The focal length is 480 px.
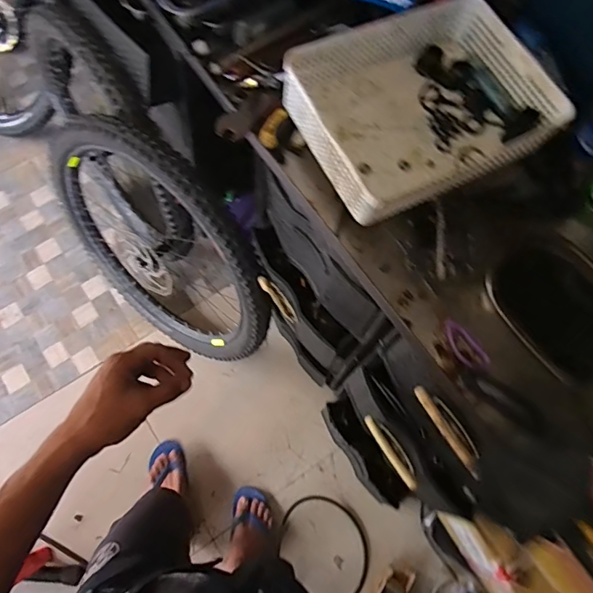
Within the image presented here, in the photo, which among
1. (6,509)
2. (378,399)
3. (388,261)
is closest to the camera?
(6,509)

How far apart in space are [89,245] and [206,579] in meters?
1.06

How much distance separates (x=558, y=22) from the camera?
660mm

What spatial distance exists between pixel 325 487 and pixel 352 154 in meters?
0.98

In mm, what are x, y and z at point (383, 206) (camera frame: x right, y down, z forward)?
(103, -109, 584)

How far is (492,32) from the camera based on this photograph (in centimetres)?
70.4

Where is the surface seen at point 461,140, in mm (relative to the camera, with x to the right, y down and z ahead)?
(240, -228, 712)

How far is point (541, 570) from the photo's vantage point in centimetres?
93.2

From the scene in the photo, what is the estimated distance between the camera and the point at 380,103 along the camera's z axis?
72.0 centimetres

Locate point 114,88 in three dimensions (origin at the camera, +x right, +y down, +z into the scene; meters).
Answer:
(-0.369, -0.421, 0.954)

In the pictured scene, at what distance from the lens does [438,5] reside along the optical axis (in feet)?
2.32

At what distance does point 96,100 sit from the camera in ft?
5.12

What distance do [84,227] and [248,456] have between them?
2.592ft

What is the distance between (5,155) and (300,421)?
1330 millimetres

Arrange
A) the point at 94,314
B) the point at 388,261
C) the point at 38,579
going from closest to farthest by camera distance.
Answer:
the point at 388,261
the point at 38,579
the point at 94,314

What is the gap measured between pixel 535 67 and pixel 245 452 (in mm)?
1133

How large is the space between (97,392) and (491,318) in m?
0.51

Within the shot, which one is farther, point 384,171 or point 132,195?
point 132,195

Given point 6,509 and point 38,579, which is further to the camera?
point 38,579

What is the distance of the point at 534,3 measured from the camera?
67.2 cm

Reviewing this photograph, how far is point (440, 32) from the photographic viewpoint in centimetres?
74.2

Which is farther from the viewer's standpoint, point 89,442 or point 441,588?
point 441,588

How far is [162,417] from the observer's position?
1360 millimetres
